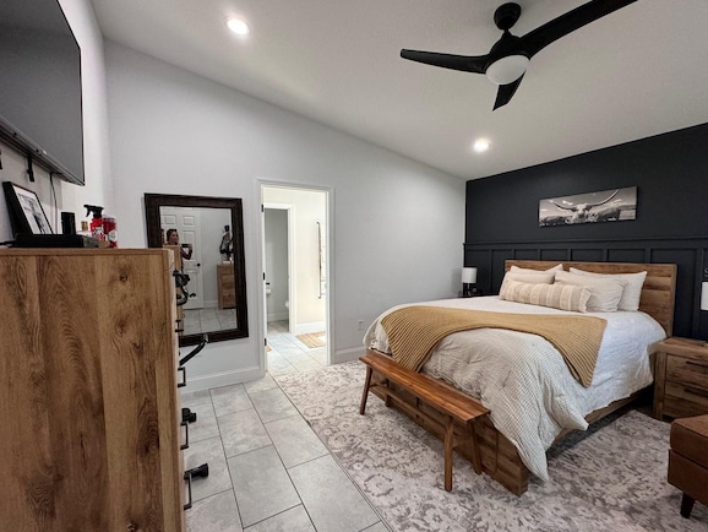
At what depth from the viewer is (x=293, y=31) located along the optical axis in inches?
86.7

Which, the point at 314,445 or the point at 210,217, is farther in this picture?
the point at 210,217

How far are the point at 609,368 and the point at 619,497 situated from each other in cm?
80

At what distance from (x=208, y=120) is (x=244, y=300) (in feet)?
5.87

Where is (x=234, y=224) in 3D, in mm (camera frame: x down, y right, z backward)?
(-409, -1198, -3168)

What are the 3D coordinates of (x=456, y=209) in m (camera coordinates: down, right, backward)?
(-0.86, 1.55, -4.71)

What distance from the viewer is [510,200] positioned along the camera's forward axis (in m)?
4.17

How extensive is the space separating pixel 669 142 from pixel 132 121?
4.78 metres

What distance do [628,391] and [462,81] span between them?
272cm

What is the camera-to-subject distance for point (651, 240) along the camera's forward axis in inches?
116

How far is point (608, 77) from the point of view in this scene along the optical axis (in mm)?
2240

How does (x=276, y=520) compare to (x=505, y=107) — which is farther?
(x=505, y=107)

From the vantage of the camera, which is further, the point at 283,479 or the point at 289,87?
the point at 289,87

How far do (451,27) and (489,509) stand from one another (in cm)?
282

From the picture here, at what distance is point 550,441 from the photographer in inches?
67.8

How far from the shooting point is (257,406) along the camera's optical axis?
108 inches

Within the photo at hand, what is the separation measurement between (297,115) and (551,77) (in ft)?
7.86

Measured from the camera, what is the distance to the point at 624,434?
2.25 meters

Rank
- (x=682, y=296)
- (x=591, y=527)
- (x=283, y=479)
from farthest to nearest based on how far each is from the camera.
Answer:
(x=682, y=296) → (x=283, y=479) → (x=591, y=527)

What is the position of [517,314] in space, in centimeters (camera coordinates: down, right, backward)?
(42, 141, -266)

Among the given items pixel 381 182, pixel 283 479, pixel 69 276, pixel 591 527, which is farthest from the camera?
pixel 381 182

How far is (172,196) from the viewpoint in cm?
291

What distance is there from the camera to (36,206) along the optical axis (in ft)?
4.02
